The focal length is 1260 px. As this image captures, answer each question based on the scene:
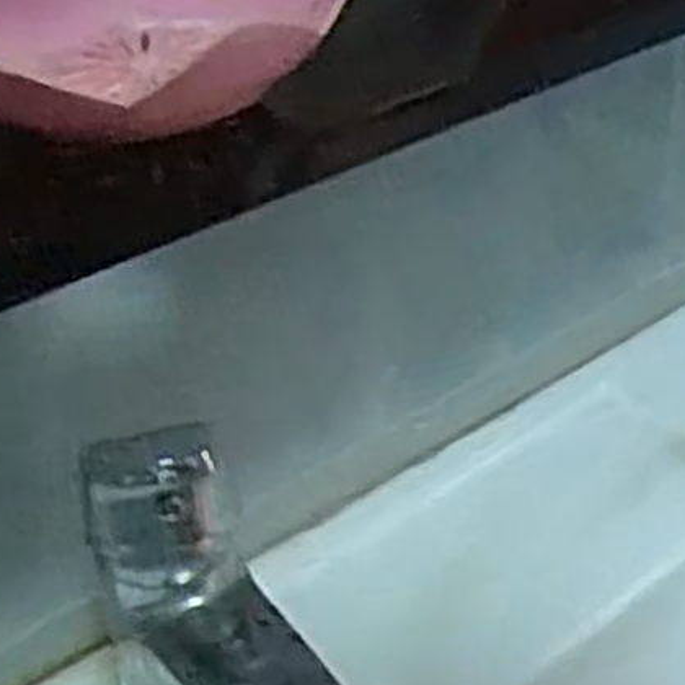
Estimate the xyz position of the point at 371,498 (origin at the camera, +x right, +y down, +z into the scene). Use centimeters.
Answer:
(1.3, 6.8, 55.0)

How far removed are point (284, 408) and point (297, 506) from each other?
47mm

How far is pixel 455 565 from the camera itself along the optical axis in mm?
527

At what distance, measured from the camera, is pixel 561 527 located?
54.2 cm

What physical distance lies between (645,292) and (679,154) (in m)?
0.084

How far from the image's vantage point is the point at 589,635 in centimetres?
50.1

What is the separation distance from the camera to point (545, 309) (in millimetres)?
611

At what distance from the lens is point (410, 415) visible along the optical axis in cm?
56.0

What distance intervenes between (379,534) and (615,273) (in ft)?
0.673

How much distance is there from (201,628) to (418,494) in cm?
18.5

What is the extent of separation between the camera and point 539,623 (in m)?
0.504

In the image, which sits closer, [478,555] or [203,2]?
[203,2]

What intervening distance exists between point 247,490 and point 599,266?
0.772 feet

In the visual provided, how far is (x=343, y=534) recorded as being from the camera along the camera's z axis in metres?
0.536

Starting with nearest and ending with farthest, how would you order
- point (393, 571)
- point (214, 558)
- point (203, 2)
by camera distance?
point (203, 2) < point (214, 558) < point (393, 571)

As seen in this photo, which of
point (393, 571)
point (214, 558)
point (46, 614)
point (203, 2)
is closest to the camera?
point (203, 2)

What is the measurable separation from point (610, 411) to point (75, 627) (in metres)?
0.269

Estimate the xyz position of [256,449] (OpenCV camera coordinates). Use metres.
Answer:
(-0.034, 0.043, 0.510)

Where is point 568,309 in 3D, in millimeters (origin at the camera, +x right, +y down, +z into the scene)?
(113, -17, 624)

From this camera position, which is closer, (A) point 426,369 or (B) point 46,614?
(B) point 46,614

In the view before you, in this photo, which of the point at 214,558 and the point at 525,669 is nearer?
the point at 214,558

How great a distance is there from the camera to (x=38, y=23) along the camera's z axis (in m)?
0.336

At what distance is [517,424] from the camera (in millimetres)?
591
